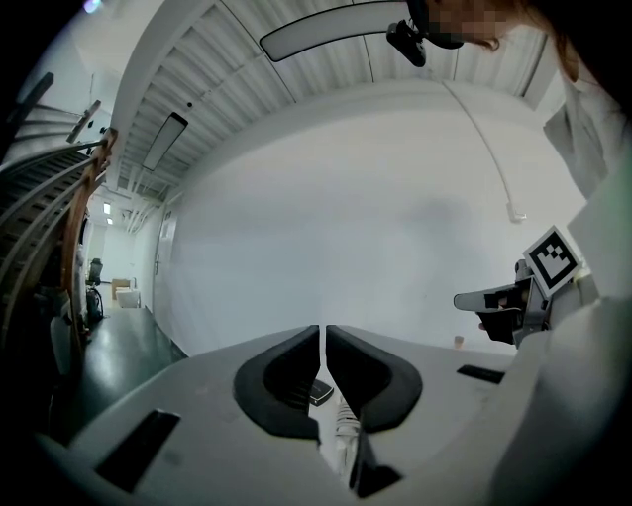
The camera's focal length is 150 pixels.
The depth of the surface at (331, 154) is 778 mm.
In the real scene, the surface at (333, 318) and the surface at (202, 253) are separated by 1197 mm, point to point.
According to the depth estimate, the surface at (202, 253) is 1115 mm from the camera.
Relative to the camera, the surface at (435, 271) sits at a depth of 500 mm.
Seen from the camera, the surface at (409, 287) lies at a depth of 531 mm.
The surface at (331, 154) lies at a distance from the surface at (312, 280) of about 718 mm.
